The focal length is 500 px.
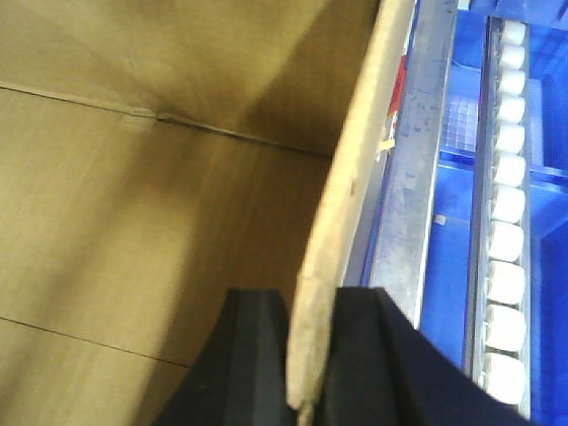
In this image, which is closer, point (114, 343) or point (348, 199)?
point (348, 199)

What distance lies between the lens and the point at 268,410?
78 millimetres

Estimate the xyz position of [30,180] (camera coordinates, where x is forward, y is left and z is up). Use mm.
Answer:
(318, 157, 21)

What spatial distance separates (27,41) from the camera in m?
0.291

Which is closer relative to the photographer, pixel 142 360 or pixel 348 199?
pixel 348 199

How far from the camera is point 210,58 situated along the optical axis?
0.876 ft

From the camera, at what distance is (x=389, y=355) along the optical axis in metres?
0.089

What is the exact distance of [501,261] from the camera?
401 millimetres

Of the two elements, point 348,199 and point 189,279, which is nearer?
point 348,199

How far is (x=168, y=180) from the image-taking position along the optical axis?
1.050ft

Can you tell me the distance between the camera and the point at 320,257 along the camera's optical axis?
10.1 centimetres

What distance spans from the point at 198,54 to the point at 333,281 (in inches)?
7.91

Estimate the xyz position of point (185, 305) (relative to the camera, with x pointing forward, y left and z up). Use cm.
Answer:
(28.8, 5.5, -5.2)

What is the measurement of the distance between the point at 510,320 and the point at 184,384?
0.349m

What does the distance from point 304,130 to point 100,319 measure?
0.159 meters

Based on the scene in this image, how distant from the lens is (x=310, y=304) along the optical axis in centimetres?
9.4

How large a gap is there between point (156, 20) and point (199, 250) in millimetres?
130
